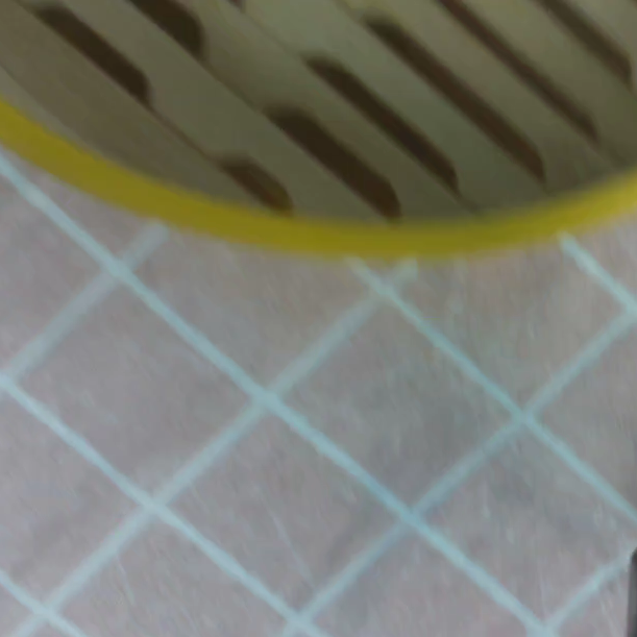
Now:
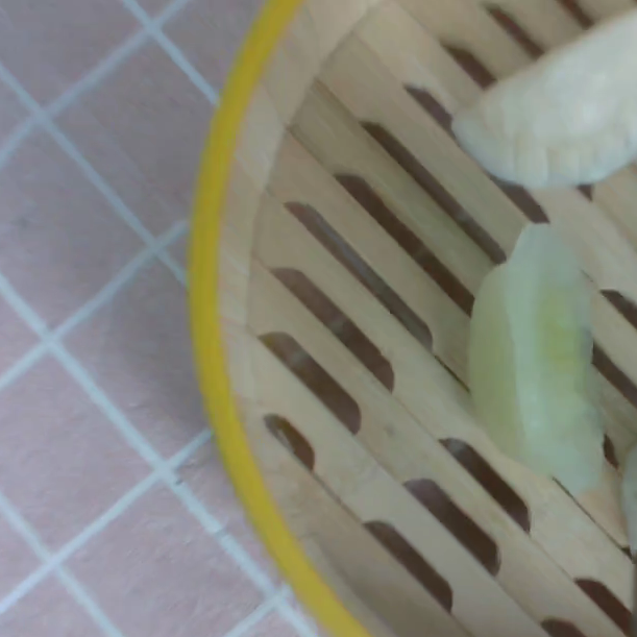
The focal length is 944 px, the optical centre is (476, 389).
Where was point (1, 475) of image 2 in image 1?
out of view
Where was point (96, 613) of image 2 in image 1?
out of view
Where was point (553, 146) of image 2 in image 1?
out of view
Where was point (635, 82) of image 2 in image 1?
out of view
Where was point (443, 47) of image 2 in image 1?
out of view
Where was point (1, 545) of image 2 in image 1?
out of view
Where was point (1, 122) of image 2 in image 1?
out of view
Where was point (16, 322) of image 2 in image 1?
out of view
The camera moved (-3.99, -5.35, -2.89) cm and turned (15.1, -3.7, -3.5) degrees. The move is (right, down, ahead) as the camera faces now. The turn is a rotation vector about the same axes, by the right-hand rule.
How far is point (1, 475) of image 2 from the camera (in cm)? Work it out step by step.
Same point in image 1: out of view, so can't triangulate
Depth ≈ 28.1 cm
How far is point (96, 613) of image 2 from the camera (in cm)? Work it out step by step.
Same point in image 1: out of view, so can't triangulate
Depth ≈ 28.0 cm
